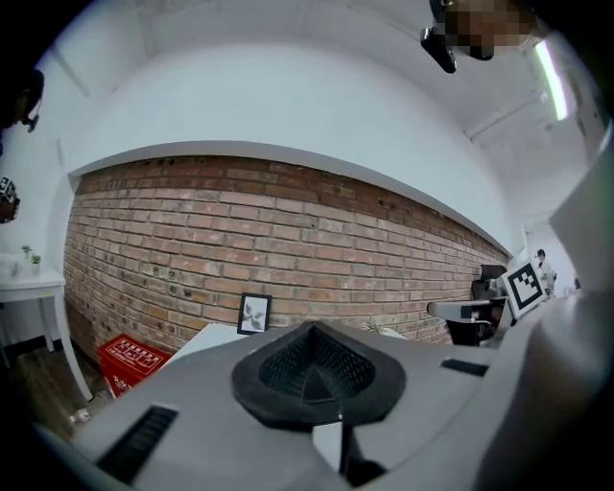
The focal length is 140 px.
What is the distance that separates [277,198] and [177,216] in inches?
17.11

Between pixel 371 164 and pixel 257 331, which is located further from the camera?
pixel 371 164

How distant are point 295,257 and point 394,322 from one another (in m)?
0.60

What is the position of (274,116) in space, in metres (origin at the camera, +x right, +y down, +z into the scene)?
(-0.137, -0.519, 0.449)

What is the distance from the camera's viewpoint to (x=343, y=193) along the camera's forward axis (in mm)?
628

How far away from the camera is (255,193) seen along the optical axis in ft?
1.80

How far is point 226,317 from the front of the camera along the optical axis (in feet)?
1.57

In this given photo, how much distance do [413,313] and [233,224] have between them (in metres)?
0.98

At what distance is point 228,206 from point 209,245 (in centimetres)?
17.3

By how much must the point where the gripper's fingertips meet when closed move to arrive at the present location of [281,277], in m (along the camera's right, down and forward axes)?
(-0.114, 0.064, 0.428)

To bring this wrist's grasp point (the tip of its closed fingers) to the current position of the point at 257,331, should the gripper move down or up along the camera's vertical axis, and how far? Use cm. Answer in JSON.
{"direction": "down", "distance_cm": 24.2}

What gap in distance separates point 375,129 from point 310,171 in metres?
0.38

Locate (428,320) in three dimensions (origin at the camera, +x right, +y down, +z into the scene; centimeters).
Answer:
(71.3, 44.4, 66.7)

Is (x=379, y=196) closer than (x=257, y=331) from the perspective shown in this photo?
No

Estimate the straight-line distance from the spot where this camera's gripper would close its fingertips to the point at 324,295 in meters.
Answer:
0.48

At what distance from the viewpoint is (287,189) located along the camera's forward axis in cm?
57.7

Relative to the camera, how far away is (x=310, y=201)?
0.59m

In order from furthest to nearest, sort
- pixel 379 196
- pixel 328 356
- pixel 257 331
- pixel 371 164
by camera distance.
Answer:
1. pixel 379 196
2. pixel 371 164
3. pixel 257 331
4. pixel 328 356

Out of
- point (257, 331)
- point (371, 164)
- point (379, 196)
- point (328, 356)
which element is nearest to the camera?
point (328, 356)

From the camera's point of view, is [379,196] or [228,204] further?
[379,196]

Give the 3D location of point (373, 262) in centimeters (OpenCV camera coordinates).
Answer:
(29.2, 6.9, 62.3)

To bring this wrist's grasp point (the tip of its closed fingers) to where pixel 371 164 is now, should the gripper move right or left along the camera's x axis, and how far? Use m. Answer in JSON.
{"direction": "right", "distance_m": 0.243}

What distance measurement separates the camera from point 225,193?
525mm

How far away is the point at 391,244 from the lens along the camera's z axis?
2.149 ft

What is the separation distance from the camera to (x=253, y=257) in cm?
52.5

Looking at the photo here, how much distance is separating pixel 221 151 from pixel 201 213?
0.26m

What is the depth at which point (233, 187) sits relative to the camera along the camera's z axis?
1.748 feet
